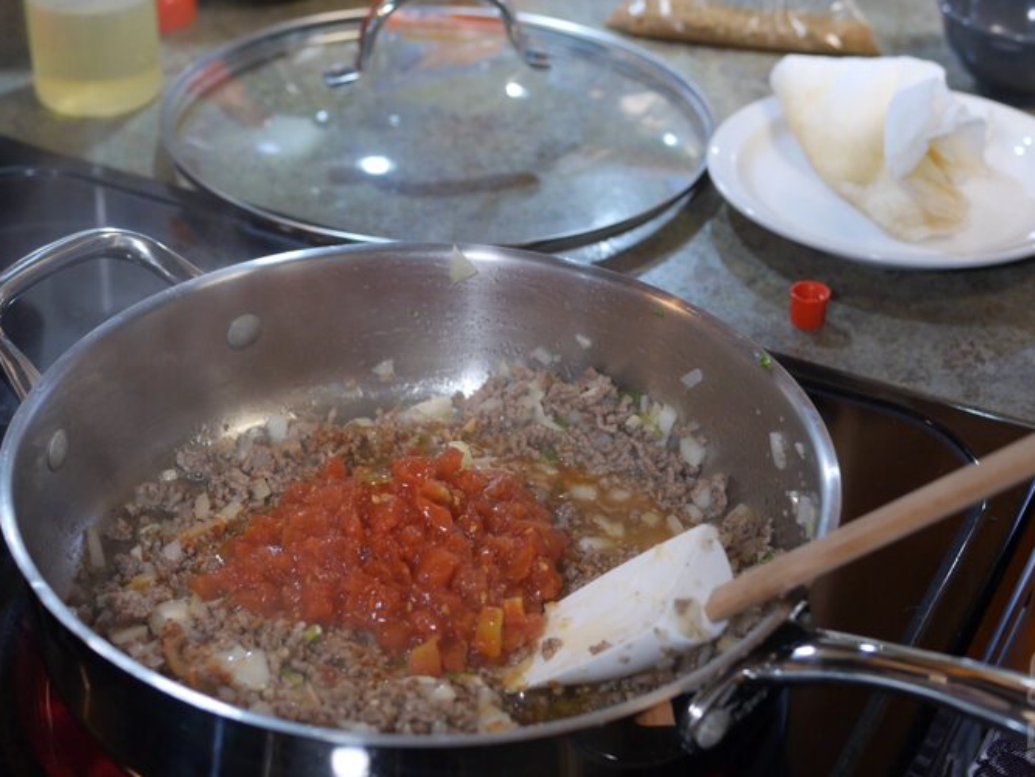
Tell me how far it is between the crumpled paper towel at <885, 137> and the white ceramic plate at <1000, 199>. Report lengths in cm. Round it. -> 8
